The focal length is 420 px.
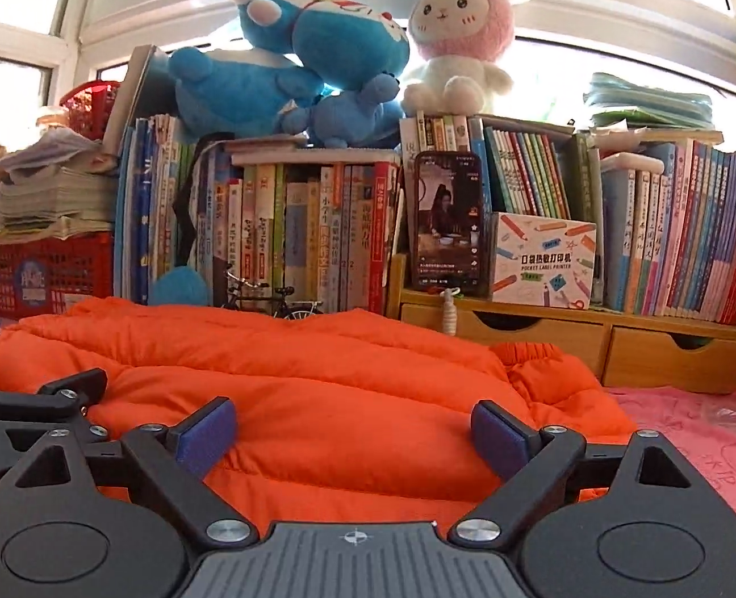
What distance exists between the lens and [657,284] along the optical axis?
420 mm

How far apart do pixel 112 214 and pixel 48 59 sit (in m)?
0.519

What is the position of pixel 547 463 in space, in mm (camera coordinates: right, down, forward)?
(36, 33, 75)

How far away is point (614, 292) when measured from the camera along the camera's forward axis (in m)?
0.441

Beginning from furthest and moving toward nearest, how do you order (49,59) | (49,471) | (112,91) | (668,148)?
1. (49,59)
2. (112,91)
3. (668,148)
4. (49,471)

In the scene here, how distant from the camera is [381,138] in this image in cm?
48.8

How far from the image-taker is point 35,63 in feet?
1.880

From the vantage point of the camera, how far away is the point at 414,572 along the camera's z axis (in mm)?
48

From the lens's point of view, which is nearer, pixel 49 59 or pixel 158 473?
pixel 158 473

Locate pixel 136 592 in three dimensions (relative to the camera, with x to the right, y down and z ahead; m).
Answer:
(-0.029, 0.037, 0.038)

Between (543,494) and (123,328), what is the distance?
0.650 feet

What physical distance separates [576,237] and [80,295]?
62.4 centimetres

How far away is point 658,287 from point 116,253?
67.6 centimetres

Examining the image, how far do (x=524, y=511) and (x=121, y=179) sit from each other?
0.558m

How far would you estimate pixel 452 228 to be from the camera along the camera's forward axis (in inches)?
18.33

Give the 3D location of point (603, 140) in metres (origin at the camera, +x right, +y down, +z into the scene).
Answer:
(0.284, -0.190, 0.428)

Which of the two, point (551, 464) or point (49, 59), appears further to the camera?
point (49, 59)

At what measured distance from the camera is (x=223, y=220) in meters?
0.500

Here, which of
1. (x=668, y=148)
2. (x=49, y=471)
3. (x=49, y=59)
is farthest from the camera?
(x=49, y=59)

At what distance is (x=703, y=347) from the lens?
39.1cm

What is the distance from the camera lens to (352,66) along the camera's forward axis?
17.45 inches

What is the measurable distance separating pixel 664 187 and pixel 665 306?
145 mm
